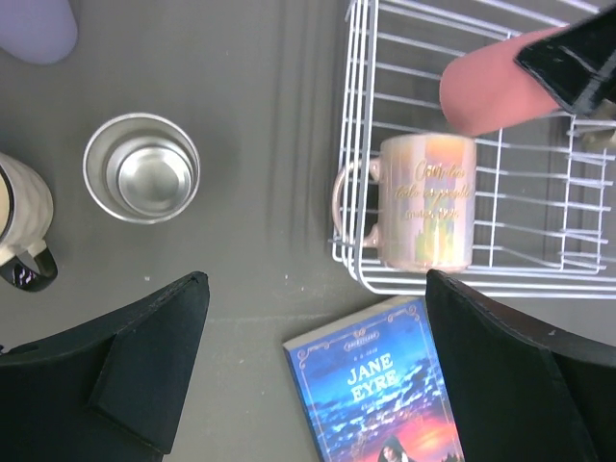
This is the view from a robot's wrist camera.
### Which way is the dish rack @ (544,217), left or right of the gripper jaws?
Right.

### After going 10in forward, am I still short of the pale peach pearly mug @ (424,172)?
No.

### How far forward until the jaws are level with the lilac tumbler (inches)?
Approx. 7.5in.

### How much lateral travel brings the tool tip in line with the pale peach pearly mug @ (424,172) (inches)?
Right by 3.5in.

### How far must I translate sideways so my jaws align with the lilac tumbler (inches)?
Left by 7.7in.

